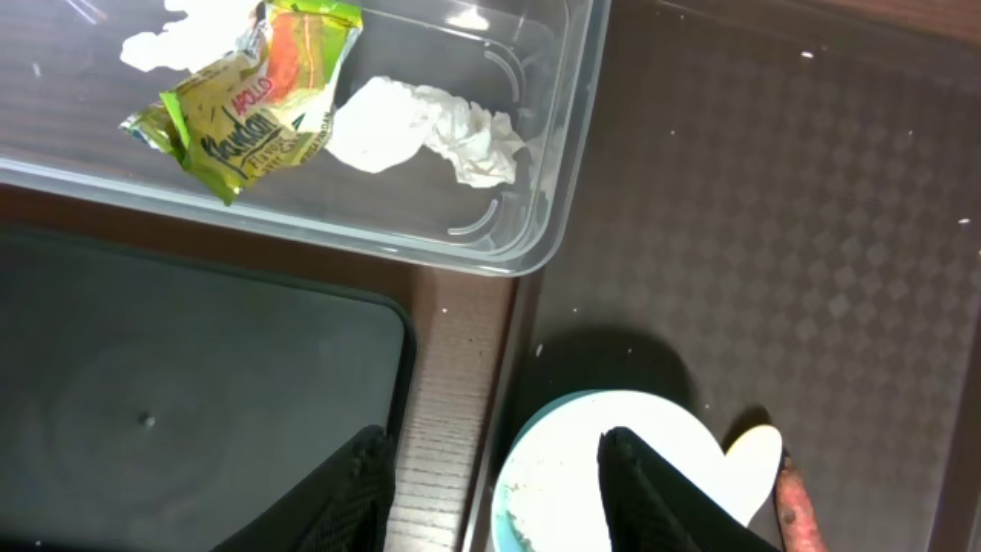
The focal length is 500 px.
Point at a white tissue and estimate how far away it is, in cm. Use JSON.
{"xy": [400, 117], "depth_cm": 24.0}
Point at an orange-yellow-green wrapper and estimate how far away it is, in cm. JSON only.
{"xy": [239, 123], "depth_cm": 21.2}
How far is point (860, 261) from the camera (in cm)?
29.9
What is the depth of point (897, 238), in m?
0.301
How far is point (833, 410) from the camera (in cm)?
30.0
